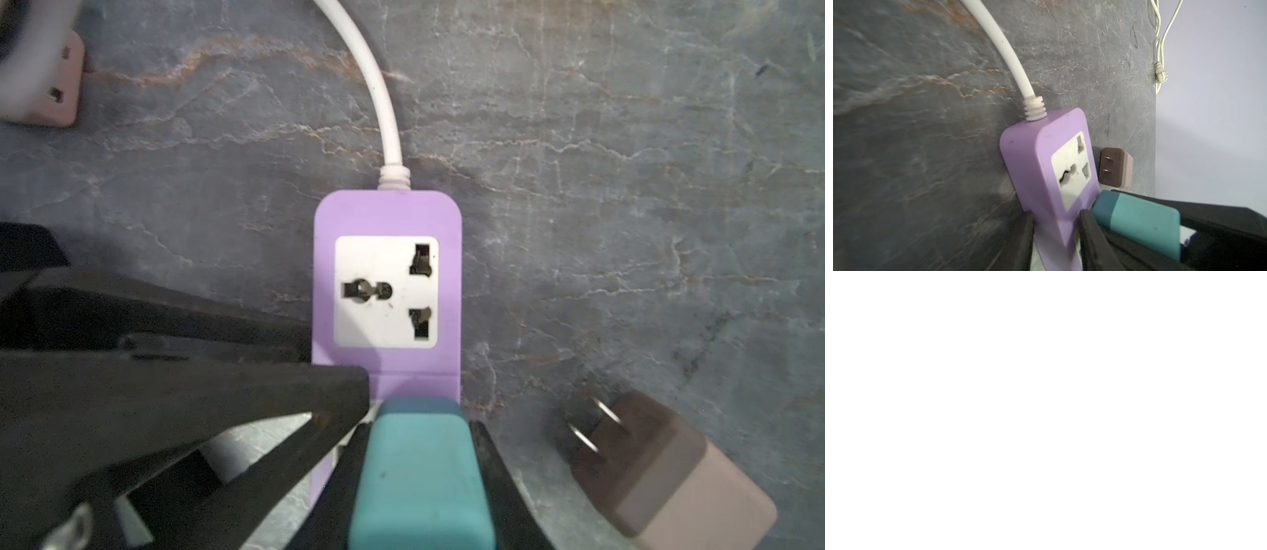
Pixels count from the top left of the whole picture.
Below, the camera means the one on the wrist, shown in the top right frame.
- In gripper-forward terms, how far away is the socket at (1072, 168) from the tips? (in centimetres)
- Something like 1.3 cm.
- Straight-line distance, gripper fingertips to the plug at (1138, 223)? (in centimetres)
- It's 4.9 cm.
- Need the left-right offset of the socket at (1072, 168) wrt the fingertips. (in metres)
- Roughly 0.013 m to the right.
